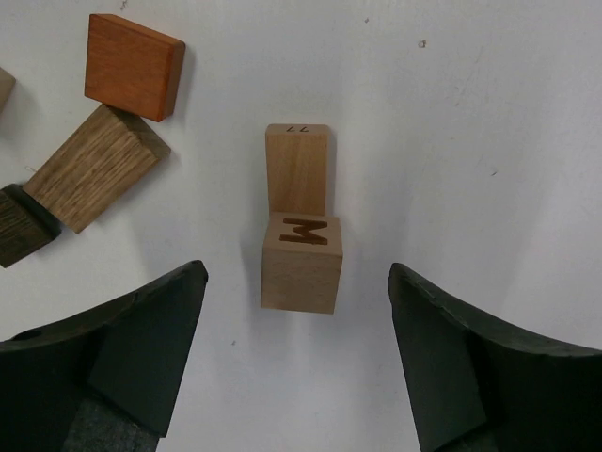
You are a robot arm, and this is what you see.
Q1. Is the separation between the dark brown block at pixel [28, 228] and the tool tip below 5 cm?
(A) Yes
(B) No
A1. B

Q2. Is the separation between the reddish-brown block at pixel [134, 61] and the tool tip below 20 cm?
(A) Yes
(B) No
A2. A

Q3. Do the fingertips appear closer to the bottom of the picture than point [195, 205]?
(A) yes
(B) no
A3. A

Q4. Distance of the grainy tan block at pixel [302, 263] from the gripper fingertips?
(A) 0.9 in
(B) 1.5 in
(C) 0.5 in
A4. C

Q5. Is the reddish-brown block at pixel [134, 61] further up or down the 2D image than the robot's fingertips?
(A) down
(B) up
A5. B

